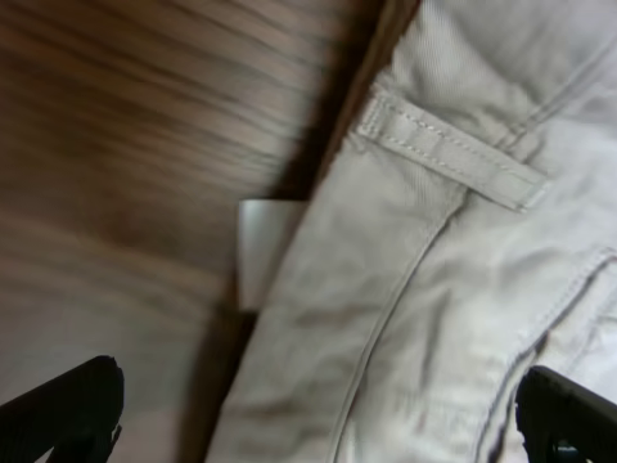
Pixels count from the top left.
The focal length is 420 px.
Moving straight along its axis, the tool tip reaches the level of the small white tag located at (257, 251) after 46 mm.
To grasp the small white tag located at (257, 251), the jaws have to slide left.
